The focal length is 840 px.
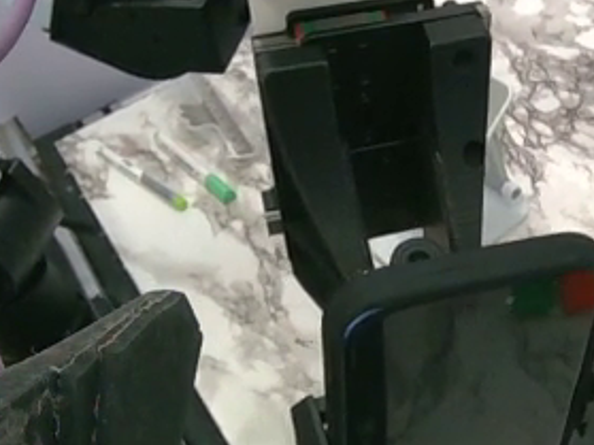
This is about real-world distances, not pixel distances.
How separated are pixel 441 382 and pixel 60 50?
727 millimetres

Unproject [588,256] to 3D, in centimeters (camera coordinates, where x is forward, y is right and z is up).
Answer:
(19.4, 7.0, -0.8)

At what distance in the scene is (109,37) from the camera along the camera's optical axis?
0.366 m

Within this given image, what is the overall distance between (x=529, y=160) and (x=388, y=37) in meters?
0.411

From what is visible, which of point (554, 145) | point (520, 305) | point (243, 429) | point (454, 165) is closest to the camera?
point (520, 305)

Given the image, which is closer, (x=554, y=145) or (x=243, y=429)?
(x=243, y=429)

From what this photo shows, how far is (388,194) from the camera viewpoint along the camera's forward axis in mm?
305

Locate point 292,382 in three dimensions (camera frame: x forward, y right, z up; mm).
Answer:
(571, -1, -107)

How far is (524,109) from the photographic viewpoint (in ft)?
2.255

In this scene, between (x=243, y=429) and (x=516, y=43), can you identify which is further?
(x=516, y=43)

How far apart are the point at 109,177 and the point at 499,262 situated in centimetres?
62.1

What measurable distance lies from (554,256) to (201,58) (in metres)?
0.208

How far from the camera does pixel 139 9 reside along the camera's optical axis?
1.144 feet

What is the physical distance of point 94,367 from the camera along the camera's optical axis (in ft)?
0.372

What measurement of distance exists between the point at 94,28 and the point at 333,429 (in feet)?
0.716

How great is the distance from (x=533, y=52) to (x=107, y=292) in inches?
16.46

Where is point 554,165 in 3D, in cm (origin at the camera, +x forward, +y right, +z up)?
(63.5, 20.2, 4.5)

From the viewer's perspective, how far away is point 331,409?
21.6 cm

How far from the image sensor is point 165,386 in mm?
138

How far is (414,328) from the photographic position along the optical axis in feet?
0.645

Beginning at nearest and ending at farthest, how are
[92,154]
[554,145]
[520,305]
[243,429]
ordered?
[520,305] < [243,429] < [554,145] < [92,154]

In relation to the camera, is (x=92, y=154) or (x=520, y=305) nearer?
(x=520, y=305)

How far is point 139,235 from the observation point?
2.342 ft
